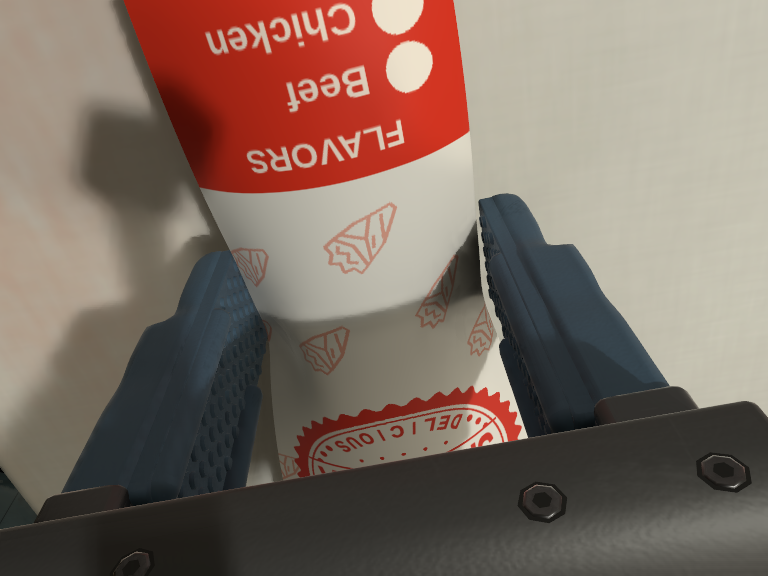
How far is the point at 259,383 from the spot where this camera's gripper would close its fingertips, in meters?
0.10

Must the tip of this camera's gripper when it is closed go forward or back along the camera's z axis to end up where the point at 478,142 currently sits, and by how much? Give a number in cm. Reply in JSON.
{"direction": "forward", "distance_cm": 3.2}

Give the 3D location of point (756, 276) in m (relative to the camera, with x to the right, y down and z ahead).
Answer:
(0.137, -0.004, 0.217)

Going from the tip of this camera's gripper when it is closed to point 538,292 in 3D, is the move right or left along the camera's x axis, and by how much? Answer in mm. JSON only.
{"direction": "right", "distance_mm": 32}

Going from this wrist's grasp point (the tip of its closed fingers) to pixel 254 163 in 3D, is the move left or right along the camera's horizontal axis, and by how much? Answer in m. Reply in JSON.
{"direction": "left", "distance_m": 0.021}

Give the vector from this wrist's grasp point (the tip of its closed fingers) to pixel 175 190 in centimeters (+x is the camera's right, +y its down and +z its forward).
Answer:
(-6.2, -2.7, 3.6)

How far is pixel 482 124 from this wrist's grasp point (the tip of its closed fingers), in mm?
64

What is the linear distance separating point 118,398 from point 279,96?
2.39 inches

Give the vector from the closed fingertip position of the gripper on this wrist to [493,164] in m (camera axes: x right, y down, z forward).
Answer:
(0.040, -0.035, 0.036)

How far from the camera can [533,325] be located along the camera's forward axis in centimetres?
9.9

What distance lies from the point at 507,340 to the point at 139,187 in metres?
0.13

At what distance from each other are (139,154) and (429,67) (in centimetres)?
11.2

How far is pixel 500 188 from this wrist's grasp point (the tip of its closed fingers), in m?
0.07

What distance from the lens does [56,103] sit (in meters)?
0.17

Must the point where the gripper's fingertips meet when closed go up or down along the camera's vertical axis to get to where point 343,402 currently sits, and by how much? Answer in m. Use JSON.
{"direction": "down", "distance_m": 0.033}

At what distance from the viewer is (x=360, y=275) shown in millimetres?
125

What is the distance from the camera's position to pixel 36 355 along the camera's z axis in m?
0.22

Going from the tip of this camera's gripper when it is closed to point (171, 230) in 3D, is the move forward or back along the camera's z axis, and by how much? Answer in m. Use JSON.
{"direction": "forward", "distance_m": 0.043}

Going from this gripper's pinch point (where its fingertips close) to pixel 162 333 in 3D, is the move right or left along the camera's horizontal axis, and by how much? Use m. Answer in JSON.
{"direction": "left", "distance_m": 0.040}

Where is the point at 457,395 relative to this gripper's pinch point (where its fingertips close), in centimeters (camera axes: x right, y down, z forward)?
(2.4, 3.3, 0.2)
